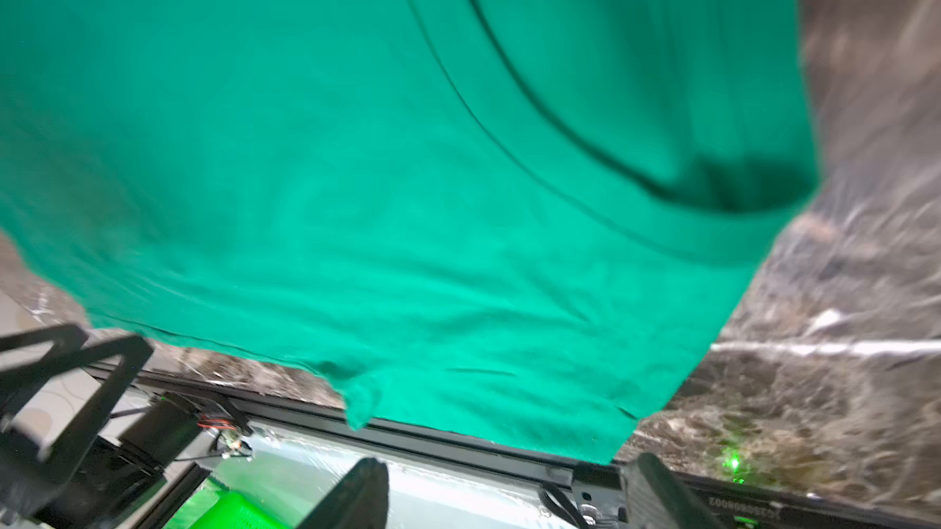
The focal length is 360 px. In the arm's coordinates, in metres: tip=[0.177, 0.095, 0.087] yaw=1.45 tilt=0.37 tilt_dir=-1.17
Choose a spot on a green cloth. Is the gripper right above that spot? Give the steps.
Green cloth: at (446, 181)
Going straight down, the gripper lands at: (567, 285)
Gap right in the image ≈ -0.054 m
Gap up in the image ≈ 0.037 m
Image right, in the arm's axes = (cos(yaw), sin(yaw)) = (cos(1.45), sin(1.45)) = (0.121, 0.993)
Image up, in the arm's axes = (-sin(yaw), cos(yaw)) = (-0.993, 0.121)
Move = gap right × image right + gap up × image up = -0.054 × (0.121, 0.993) + 0.037 × (-0.993, 0.121) = (-0.043, -0.049) m
Goal = tip + move = (0.177, 0.095) + (-0.043, -0.049) = (0.134, 0.046) m
Distance to move = √((-0.043)² + (-0.049)²) = 0.065 m
Lined up (within 0.02 m)? 0.065 ≥ 0.02, so no
